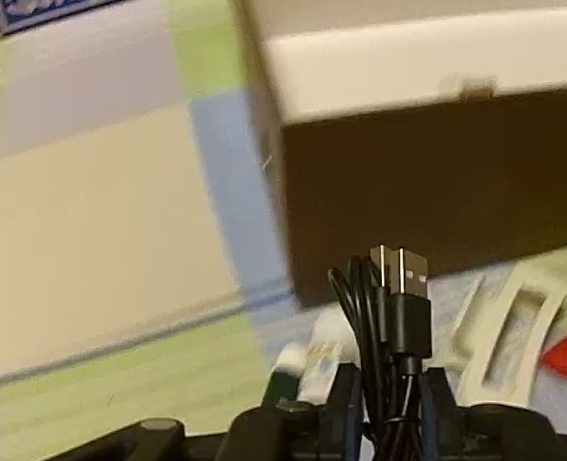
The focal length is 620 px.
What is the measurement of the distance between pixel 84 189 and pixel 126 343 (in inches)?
4.64

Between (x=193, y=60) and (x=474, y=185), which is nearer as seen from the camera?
(x=474, y=185)

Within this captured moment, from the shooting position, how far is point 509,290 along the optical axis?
284 mm

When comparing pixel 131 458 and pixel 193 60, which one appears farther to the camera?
pixel 193 60

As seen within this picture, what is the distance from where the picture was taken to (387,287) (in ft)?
0.517

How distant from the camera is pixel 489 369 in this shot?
0.857 ft

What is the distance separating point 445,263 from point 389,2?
0.244 m

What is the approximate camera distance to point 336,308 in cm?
31.7

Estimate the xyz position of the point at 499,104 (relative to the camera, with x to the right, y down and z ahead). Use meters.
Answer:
(0.084, -0.050, 0.232)

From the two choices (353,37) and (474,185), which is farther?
(353,37)

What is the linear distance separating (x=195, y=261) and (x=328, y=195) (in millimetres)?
112

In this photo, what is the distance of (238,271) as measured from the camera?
334 millimetres

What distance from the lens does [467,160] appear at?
254 mm

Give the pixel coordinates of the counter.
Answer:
[89, 201]

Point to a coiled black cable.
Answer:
(396,368)

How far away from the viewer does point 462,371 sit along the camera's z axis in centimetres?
28.1

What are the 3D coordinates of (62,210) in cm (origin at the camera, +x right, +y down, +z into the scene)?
(-13.9, -1.2, 37.0)

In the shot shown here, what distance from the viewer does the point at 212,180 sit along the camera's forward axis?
378 mm

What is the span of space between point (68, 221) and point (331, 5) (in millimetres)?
250
